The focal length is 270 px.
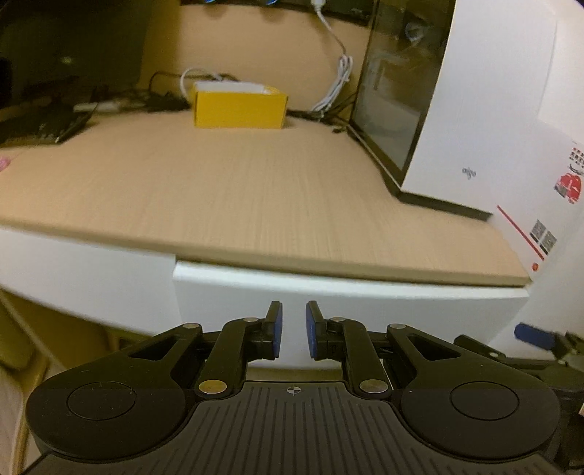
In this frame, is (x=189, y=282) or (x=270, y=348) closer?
(x=270, y=348)

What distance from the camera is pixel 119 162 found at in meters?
0.326

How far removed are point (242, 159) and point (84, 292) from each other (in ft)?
0.948

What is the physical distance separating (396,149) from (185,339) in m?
0.363

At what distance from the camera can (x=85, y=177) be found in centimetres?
28.4

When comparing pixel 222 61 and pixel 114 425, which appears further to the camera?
pixel 222 61

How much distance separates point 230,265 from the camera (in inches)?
9.43

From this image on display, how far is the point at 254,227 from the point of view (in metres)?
0.261

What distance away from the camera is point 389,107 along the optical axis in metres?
0.381

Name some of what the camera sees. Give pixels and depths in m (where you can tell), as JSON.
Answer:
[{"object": "back among cables", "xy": [335, 84]}, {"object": "yellow box", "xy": [239, 106], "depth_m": 0.465}]

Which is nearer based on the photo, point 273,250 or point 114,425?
point 114,425

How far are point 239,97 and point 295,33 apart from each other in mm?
235

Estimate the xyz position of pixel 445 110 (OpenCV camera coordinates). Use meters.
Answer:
(0.178, -0.148, 0.265)

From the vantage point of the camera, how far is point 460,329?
0.912 feet

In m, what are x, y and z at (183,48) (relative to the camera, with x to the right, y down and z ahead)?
(-0.268, -0.440, 0.495)

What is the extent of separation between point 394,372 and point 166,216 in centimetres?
24.8

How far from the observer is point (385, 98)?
0.401 meters

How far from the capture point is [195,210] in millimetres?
267
